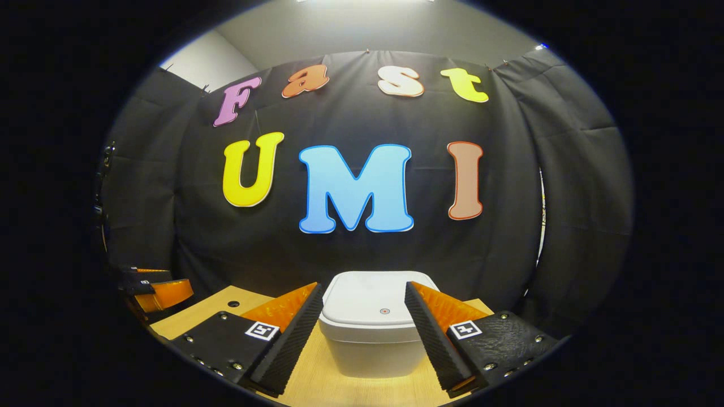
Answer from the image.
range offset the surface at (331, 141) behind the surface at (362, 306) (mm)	265
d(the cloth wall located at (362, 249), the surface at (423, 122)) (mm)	506
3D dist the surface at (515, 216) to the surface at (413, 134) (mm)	501
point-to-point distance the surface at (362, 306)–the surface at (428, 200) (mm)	391
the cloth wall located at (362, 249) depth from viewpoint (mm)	534
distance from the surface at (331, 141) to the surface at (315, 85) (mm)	328
